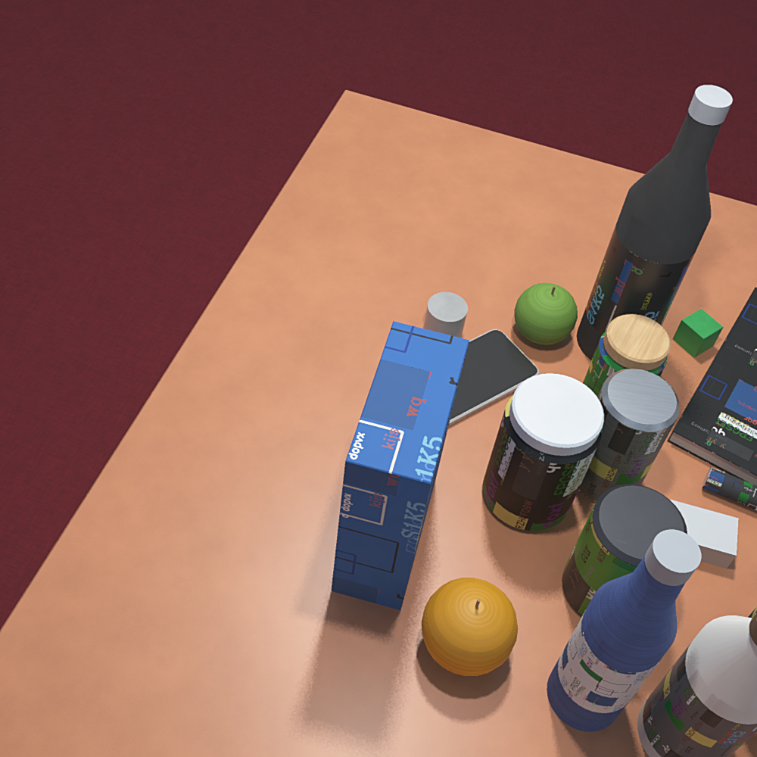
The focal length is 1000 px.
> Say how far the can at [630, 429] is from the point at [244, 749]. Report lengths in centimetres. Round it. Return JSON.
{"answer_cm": 39}
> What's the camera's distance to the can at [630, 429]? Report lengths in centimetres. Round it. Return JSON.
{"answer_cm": 82}
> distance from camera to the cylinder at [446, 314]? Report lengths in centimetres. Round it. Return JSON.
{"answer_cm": 99}
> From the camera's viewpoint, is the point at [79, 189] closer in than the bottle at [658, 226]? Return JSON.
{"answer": false}
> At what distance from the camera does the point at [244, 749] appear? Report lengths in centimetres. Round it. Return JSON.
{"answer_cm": 74}
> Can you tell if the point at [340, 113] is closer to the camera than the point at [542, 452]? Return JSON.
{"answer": false}
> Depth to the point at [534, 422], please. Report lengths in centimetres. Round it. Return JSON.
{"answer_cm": 79}
